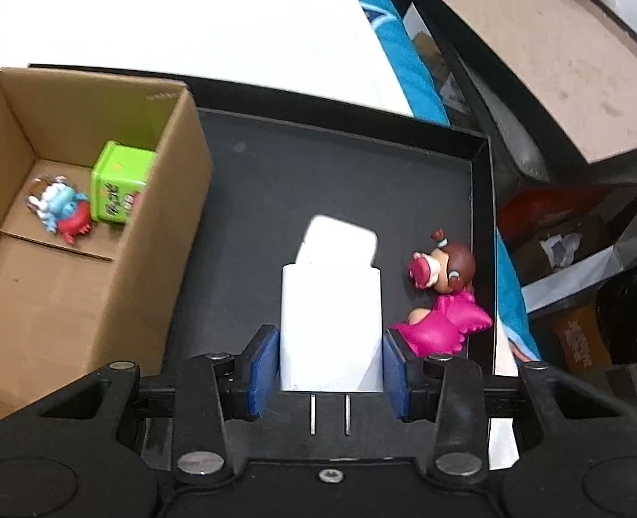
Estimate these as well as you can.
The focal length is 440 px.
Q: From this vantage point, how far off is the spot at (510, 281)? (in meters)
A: approximately 0.323 metres
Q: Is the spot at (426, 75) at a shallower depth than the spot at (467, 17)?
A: yep
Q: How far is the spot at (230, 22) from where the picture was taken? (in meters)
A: approximately 0.390 metres
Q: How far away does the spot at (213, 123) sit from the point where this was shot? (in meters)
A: approximately 0.337 metres
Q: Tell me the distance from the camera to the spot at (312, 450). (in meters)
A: approximately 0.251 metres
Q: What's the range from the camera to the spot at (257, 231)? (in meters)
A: approximately 0.304 metres
